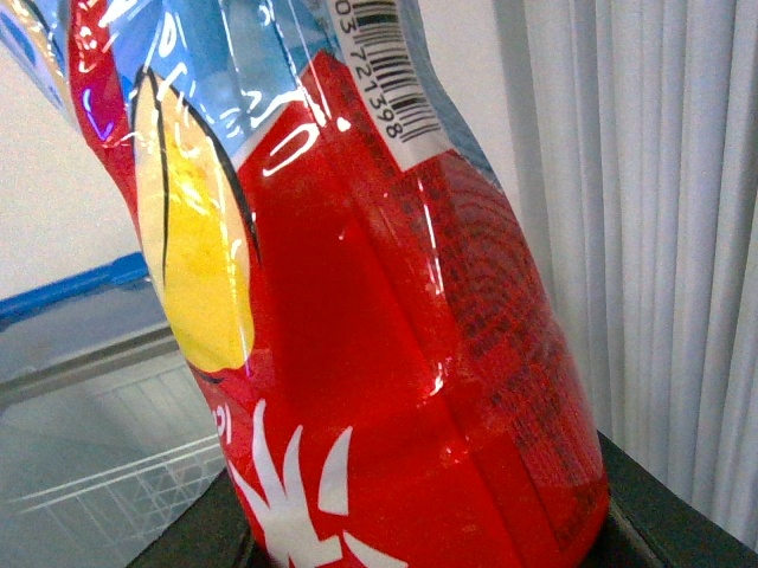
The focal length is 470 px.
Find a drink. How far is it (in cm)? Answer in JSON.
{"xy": [391, 391], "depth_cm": 5.9}
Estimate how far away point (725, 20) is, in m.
0.299
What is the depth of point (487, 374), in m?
0.060
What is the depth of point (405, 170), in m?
0.061
